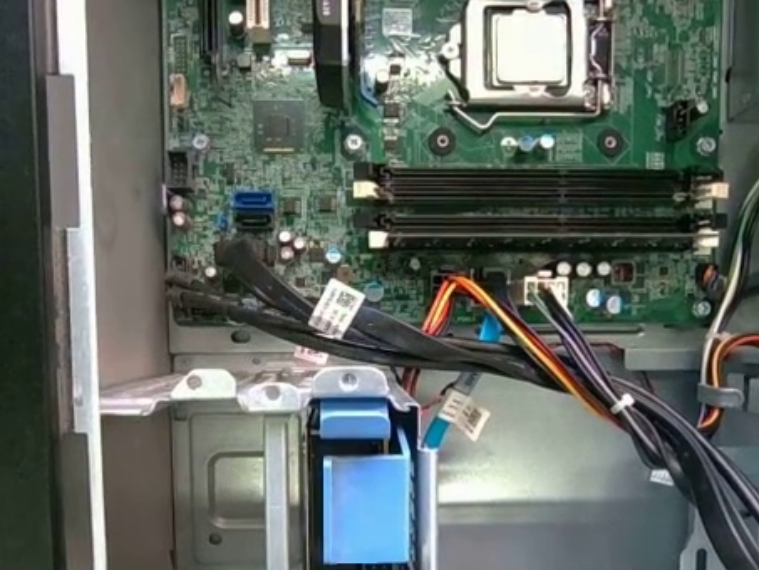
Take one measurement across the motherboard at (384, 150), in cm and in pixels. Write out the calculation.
True size ≈ 24.3 cm
Edges: (166, 150), (717, 150)
Apparent size = 717 − 166 = 551 px
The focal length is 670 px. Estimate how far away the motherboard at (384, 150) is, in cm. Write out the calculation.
Distance from the camera = focal length × true size ÷ apparent size = 670 × 24.3 ÷ 551 = 29.5 cm
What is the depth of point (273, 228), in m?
0.288
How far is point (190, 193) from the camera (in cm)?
28.6
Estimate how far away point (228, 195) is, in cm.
28.7
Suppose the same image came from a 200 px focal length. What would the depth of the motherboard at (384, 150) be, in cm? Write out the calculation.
Distance from the camera = focal length × true size ÷ apparent size = 200 × 24.3 ÷ 551 = 8.8 cm
